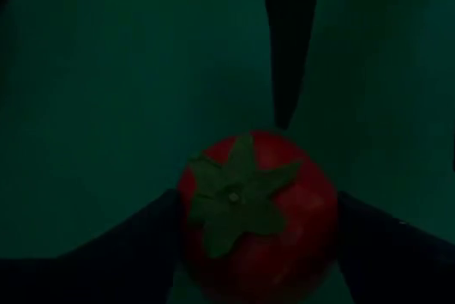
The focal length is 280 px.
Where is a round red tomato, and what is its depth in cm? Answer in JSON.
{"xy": [259, 192], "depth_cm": 9.1}
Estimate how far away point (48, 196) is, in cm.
15.0
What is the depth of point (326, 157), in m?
0.157
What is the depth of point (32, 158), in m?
0.156
